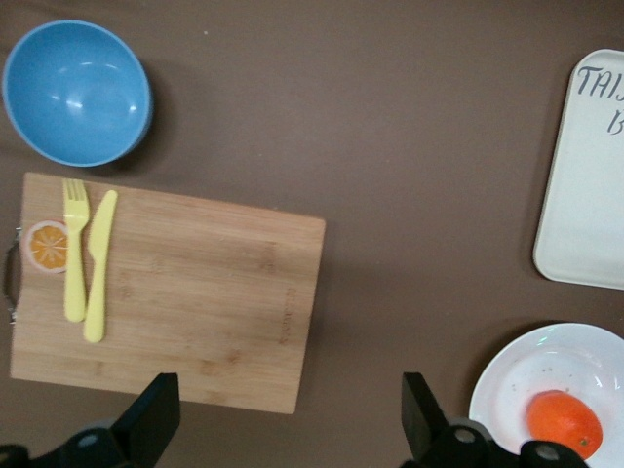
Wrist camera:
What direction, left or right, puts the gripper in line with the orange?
Right
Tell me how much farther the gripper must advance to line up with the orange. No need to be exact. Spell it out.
Twenty-five centimetres
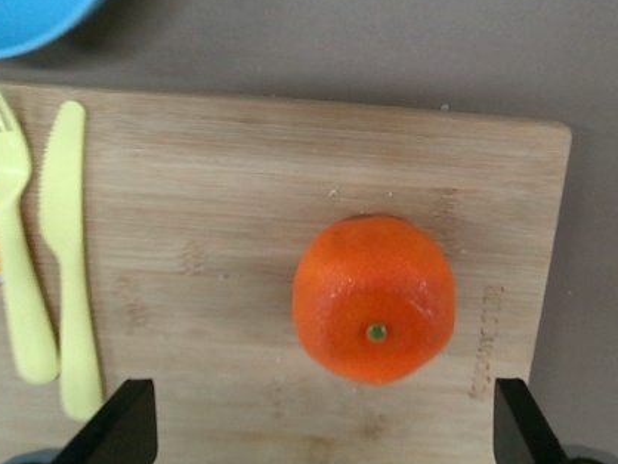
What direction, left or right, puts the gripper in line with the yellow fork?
Left
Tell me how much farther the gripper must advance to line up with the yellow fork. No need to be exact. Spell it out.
Twelve centimetres
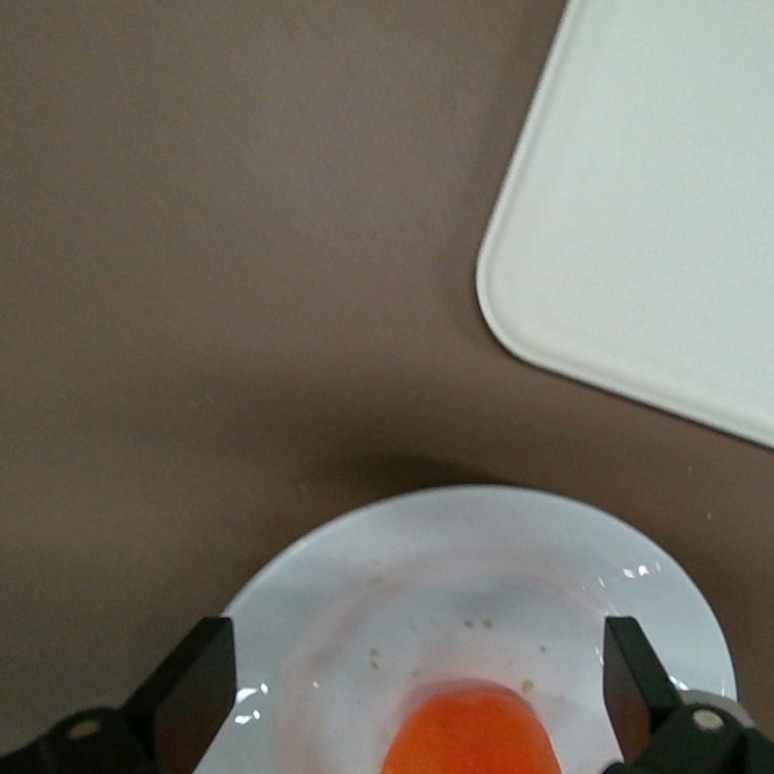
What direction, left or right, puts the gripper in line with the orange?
Right
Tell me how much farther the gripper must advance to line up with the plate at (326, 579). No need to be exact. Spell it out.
Nine centimetres
